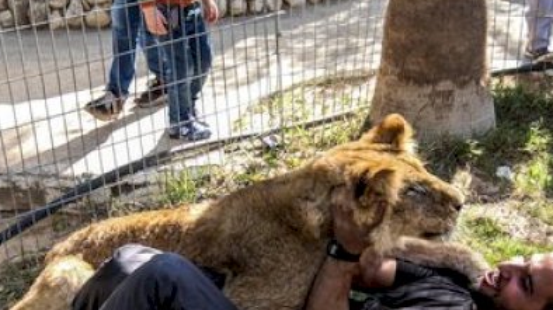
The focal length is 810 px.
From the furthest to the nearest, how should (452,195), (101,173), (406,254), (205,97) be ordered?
(205,97) > (101,173) > (406,254) > (452,195)

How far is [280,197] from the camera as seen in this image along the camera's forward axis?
10.6 feet

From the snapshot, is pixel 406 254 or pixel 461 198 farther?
pixel 406 254

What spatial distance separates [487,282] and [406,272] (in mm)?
595

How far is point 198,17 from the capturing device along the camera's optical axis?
5557mm

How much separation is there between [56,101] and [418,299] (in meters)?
4.38

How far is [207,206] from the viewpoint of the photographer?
354 cm

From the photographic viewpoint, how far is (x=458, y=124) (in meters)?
5.63

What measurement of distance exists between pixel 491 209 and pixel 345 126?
135cm

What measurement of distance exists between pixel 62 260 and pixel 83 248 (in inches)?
4.9

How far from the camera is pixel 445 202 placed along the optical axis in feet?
9.96

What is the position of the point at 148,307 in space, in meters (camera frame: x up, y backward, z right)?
(-0.55, -2.88, -0.46)

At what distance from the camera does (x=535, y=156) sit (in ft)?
18.5

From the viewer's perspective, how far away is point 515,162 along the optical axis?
18.3 feet

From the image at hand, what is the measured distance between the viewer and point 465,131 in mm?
5670

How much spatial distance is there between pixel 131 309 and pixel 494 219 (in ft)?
8.80

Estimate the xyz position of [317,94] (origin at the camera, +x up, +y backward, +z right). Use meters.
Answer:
(0.49, -6.73, 0.33)

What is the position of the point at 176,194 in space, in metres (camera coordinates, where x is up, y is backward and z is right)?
(-0.24, -5.02, -0.62)

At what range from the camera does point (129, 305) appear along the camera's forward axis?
9.46 feet

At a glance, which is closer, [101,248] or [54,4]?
[101,248]

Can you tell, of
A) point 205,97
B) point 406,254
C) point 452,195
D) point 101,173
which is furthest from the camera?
point 205,97

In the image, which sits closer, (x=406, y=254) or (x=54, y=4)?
(x=406, y=254)

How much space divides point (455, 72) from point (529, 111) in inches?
39.9
